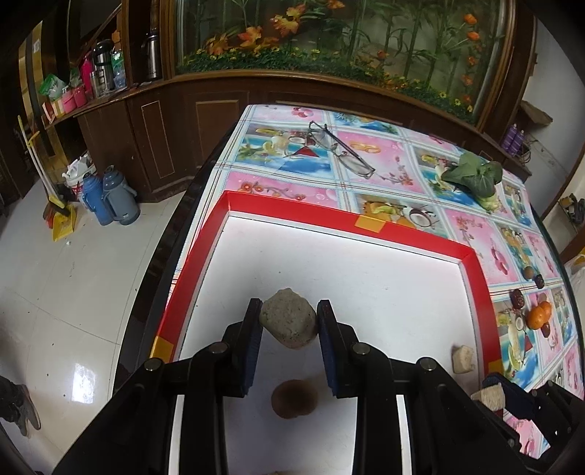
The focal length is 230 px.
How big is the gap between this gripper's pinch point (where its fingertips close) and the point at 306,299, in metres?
0.02

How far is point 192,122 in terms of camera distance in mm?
939

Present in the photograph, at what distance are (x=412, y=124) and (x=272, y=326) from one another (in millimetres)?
1226

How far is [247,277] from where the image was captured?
15.4 centimetres

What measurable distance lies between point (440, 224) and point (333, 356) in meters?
0.24

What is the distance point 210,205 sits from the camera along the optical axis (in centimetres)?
19.1

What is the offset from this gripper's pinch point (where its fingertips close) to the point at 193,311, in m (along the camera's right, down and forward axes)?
(-0.063, 0.007, 0.003)

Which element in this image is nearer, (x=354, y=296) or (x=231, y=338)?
(x=231, y=338)

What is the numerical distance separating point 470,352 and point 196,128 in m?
1.26

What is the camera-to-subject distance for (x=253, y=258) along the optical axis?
0.537 feet

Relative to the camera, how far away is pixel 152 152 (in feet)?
3.12

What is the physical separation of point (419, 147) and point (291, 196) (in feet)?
0.92

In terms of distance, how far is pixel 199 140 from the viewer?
1.03 m

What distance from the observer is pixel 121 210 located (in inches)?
38.65

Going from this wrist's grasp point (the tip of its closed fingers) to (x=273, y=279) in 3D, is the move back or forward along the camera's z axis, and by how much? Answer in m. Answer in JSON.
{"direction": "forward", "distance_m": 0.025}

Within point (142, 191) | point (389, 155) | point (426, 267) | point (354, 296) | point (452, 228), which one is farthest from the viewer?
point (142, 191)

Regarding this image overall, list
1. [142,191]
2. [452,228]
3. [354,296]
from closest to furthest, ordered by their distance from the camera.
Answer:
[354,296]
[452,228]
[142,191]

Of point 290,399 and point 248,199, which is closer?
point 290,399

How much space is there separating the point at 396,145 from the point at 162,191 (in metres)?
1.26

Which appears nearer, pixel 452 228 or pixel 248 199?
pixel 248 199

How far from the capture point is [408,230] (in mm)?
174

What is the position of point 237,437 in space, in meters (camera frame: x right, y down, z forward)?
(-0.029, 0.106, 0.090)

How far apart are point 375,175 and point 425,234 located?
0.13 m

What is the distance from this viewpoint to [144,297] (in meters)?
0.14

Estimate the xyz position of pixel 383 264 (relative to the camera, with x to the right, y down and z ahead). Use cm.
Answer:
(7.8, 1.4, 17.5)

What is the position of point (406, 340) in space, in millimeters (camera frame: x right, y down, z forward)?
(85, 67, 137)

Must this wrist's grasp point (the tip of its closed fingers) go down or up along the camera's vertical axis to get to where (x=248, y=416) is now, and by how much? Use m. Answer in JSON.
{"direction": "down", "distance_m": 0.060}
